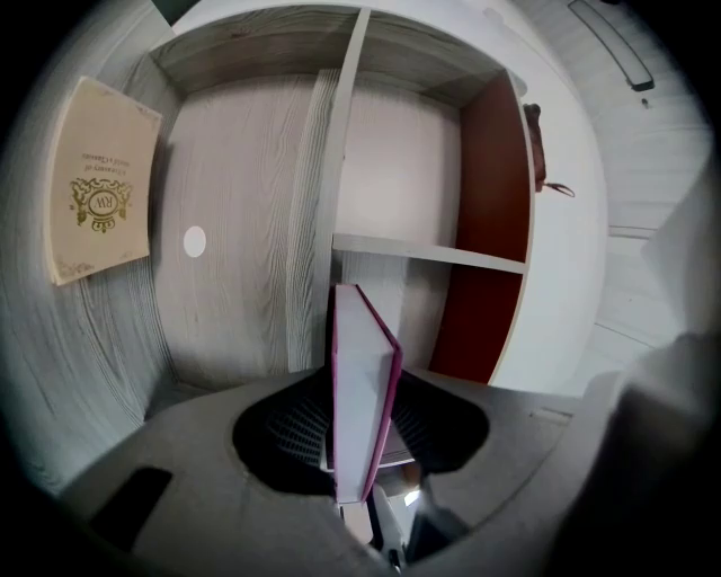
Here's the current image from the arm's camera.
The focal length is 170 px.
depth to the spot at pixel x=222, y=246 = 19.0 cm
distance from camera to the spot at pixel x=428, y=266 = 24.2 cm
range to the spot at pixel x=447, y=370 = 26.6 cm
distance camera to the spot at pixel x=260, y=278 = 20.7 cm
